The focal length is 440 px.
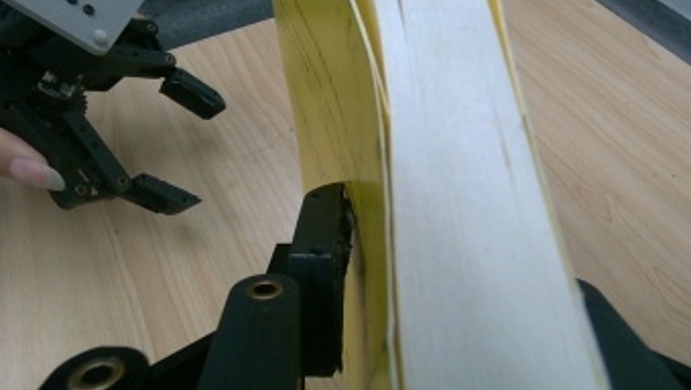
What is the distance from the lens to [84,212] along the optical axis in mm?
300

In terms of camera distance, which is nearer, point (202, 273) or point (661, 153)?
point (202, 273)

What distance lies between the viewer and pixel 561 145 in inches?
13.08

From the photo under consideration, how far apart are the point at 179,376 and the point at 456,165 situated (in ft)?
0.172

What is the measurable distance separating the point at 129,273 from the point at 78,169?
7.5 cm

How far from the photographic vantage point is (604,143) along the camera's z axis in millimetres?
333

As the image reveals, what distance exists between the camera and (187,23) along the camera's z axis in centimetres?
137.2

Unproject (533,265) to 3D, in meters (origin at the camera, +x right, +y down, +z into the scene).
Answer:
(0.026, 0.010, 0.061)

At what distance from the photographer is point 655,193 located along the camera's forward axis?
0.308 metres

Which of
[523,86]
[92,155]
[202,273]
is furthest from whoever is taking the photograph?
[523,86]

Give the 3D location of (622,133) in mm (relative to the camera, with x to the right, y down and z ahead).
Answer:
(217, -48, 339)

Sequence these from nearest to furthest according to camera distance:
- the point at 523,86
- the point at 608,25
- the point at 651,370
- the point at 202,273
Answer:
the point at 651,370
the point at 202,273
the point at 523,86
the point at 608,25

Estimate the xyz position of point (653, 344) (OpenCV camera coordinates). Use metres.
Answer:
(0.178, 0.086, 0.251)

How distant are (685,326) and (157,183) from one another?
31.9 cm

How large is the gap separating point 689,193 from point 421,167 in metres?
0.333

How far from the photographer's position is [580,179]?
315 millimetres

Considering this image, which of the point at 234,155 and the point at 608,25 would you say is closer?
the point at 234,155

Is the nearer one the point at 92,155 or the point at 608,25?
the point at 92,155

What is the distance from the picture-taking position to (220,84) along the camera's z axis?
0.368 metres

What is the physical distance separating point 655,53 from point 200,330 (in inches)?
17.32

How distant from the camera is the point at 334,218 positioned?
93 millimetres

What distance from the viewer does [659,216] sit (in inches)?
11.73

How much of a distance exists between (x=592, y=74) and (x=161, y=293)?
0.380 meters
